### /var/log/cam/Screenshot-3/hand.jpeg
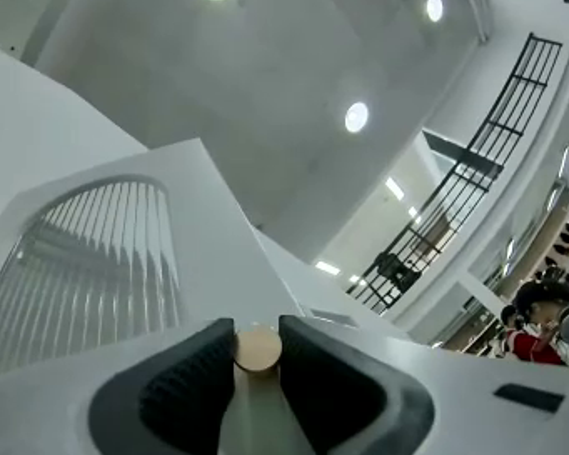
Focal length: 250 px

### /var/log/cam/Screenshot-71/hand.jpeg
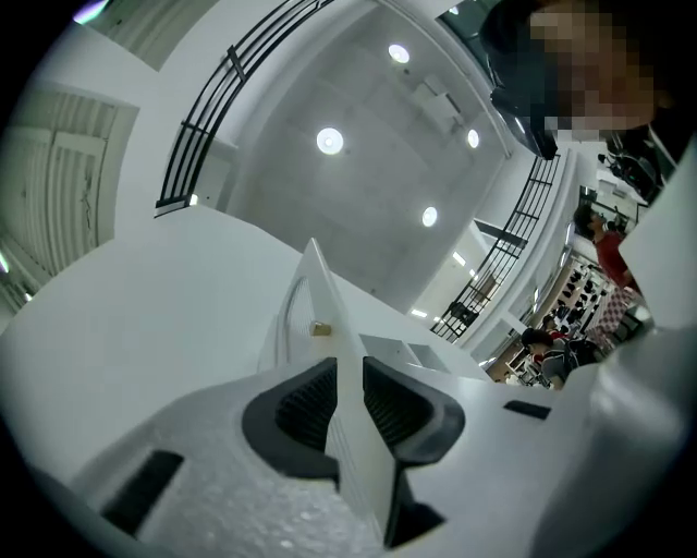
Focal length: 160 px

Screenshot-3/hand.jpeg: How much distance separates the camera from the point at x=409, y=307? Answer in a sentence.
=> The camera is separated from the point at x=409, y=307 by 420 cm.
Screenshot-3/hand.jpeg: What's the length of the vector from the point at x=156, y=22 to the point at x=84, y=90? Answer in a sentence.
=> The actual distance between the point at x=156, y=22 and the point at x=84, y=90 is close to 161 cm.
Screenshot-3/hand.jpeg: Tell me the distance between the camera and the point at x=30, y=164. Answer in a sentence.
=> The estimated depth of the point at x=30, y=164 from the camera is 59 cm.
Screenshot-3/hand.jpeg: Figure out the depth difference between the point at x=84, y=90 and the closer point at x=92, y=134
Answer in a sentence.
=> Subtracting the depth of the point at x=92, y=134 from that of the point at x=84, y=90 gives 180 cm.
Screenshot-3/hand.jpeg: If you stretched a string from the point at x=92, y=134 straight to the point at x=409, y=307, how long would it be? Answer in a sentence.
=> The segment joining the point at x=92, y=134 and the point at x=409, y=307 has a length of 488 cm.
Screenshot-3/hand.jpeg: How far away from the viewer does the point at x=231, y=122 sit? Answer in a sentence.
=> Measured from the camera, the point at x=231, y=122 is 434 cm away.
